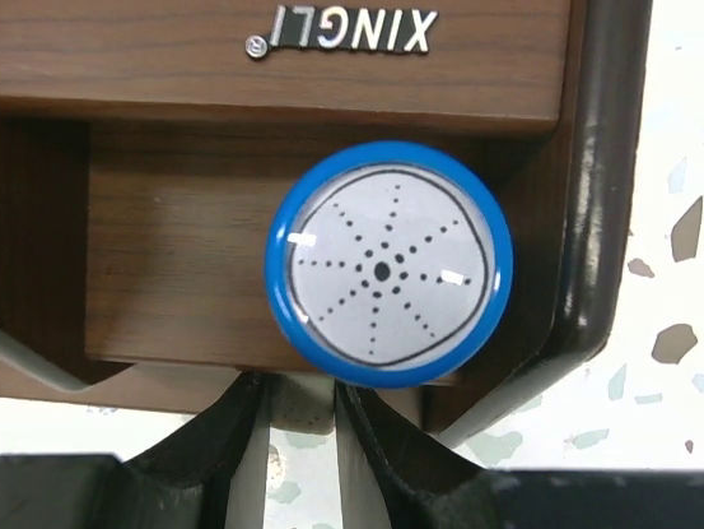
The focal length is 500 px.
Q1. How distant is the blue-and-white cylinder at (388, 264) from the gripper fingertips?
A1. About 0.083m

Q2. State whether the organizer at (182, 77) appears left or right of the gripper.
A2. Left

